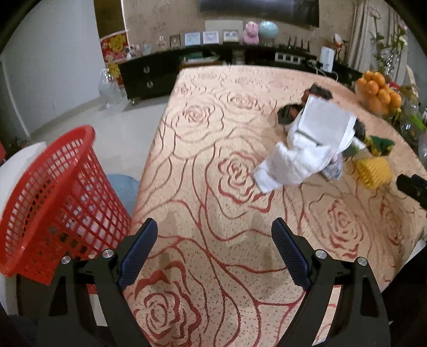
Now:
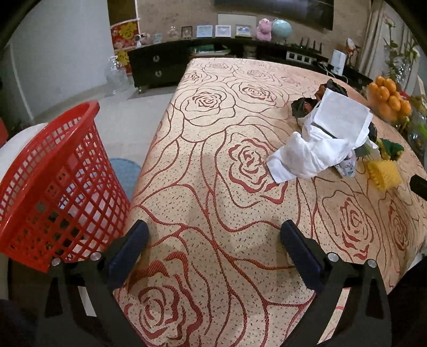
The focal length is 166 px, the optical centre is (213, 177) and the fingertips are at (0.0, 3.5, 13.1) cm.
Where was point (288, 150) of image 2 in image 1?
[272, 161]
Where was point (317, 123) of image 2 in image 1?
[302, 130]
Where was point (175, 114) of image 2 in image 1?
[166, 131]
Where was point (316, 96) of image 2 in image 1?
[301, 101]
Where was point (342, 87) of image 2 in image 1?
[326, 90]
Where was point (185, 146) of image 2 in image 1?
[177, 163]
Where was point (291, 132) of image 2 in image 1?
[276, 141]
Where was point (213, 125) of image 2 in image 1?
[202, 140]
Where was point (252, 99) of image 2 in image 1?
[240, 109]
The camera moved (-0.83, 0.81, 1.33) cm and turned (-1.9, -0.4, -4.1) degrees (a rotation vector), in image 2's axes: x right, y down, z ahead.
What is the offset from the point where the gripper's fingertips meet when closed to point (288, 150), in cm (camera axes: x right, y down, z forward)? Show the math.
In image 1: (272, 161)
Lens distortion: too large to triangulate
Depth ≈ 13.9 cm
Right of the camera ≈ 6.8 cm
Down from the camera ≈ -2.5 cm
Offset = (right, down, depth) − fingertips = (6.8, -2.5, 13.9) − (0.0, 3.5, 13.1) = (6.8, -6.0, 0.8) cm
Between the fingers? no
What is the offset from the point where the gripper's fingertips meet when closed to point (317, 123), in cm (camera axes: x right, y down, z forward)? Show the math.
In image 1: (302, 130)
Lens distortion: too large to triangulate
Depth ≈ 14.4 cm
Right of the camera ≈ 11.1 cm
Down from the camera ≈ -5.8 cm
Offset = (right, down, depth) − fingertips = (11.1, -5.8, 14.4) − (0.0, 3.5, 13.1) = (11.1, -9.3, 1.3) cm
Between the fingers? no
